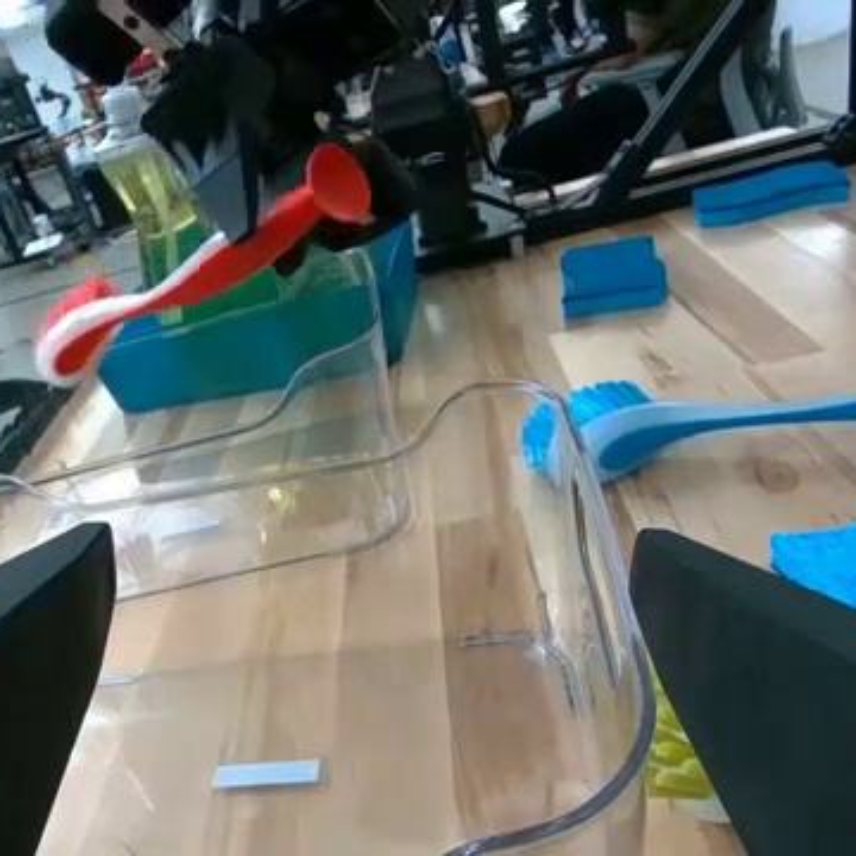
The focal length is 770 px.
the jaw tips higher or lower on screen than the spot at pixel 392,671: higher
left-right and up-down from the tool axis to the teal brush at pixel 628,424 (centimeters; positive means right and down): [+13.8, +6.6]
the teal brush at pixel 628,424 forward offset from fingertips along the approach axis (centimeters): 25.6
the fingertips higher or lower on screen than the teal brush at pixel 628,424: lower
